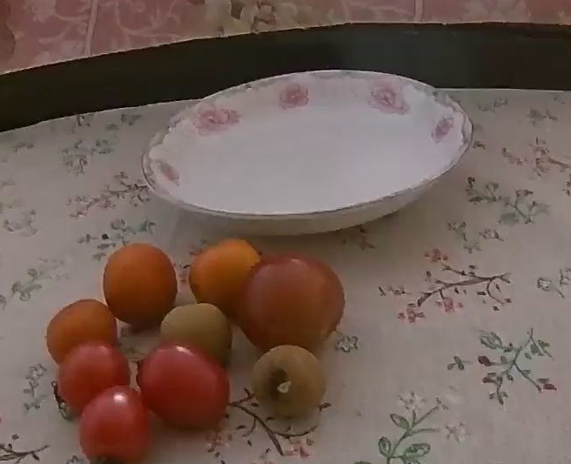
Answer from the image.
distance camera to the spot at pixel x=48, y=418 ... 25.0cm
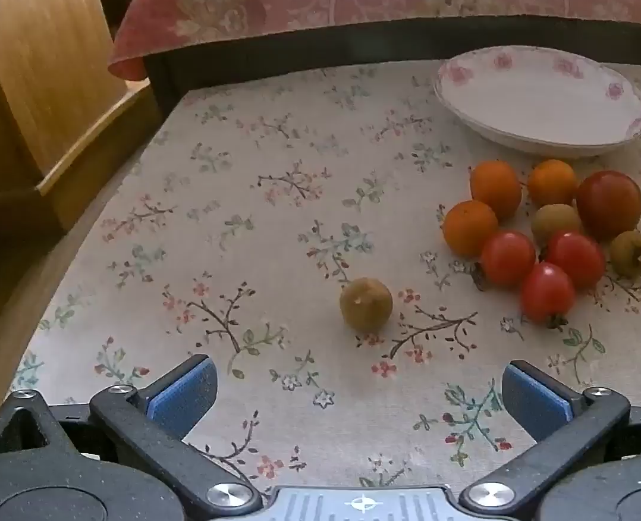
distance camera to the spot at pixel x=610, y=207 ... 21.5cm
